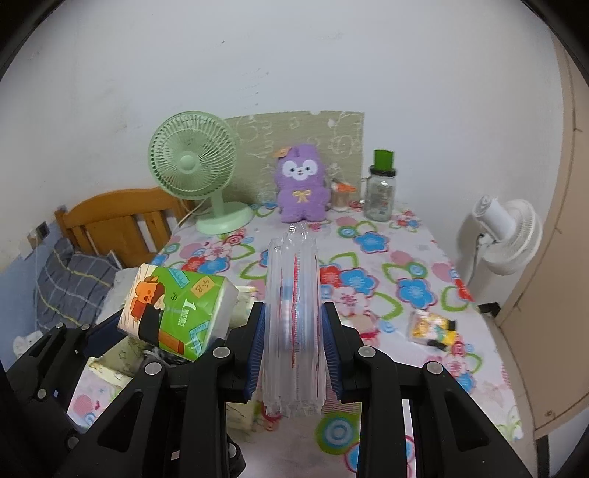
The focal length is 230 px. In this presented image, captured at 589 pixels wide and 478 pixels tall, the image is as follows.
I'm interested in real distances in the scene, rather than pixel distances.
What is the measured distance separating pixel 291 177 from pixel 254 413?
0.518 m

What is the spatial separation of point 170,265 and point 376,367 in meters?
0.514

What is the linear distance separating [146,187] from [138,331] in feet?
2.554

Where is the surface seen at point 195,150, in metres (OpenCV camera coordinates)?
(-0.205, -0.213, 0.413)

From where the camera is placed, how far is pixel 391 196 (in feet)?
1.740

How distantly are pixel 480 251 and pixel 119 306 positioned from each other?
1.130m

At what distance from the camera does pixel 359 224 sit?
0.565m

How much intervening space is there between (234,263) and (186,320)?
363 millimetres

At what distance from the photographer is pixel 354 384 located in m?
0.066

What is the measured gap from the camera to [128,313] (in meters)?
0.114

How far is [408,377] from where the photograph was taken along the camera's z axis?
66 millimetres

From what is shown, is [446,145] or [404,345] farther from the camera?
[446,145]

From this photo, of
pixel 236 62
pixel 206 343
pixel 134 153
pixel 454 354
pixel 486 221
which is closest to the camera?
pixel 206 343

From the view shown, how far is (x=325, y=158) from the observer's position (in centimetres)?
62.4

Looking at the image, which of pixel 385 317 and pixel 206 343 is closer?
pixel 206 343

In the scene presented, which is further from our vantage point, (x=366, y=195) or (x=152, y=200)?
(x=152, y=200)

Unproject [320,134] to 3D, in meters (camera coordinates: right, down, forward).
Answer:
(0.080, -0.336, 0.583)

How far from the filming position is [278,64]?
463 mm

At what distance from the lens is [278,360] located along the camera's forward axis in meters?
0.100

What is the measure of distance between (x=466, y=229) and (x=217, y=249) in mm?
893

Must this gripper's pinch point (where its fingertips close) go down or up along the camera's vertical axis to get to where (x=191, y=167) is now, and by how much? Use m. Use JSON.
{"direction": "up", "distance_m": 0.217}

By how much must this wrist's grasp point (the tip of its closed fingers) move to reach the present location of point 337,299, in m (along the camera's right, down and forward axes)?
(0.074, 0.042, 0.239)

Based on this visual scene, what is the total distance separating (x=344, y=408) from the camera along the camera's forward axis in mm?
219

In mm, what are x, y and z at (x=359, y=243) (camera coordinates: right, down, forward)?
(150, -20, 497)

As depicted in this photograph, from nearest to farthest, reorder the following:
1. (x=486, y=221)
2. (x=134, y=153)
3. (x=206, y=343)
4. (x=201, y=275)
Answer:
(x=206, y=343), (x=201, y=275), (x=486, y=221), (x=134, y=153)

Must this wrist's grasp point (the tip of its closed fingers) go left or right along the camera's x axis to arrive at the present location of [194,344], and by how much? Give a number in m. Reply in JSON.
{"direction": "left", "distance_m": 0.052}

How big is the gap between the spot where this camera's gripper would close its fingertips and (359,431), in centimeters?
19.6
